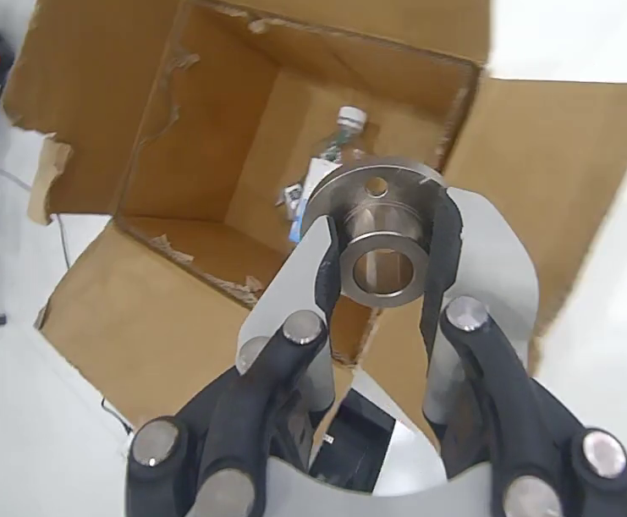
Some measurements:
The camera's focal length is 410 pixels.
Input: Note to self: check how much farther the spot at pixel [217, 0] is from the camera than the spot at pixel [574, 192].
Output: 6.5 in
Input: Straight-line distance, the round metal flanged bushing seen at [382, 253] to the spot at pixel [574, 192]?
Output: 5.2 in
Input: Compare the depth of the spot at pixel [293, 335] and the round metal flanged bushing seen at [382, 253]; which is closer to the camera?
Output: The spot at pixel [293, 335]
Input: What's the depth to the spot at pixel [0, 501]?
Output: 75.9 in
